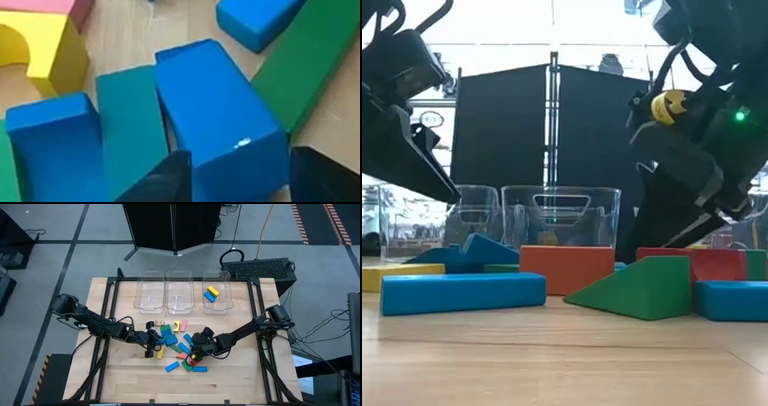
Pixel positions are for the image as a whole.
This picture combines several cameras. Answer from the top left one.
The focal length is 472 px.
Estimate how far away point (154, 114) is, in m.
0.173
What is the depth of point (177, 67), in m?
0.175
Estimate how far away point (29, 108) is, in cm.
16.3
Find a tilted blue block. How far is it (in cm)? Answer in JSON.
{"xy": [221, 126], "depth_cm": 14.7}
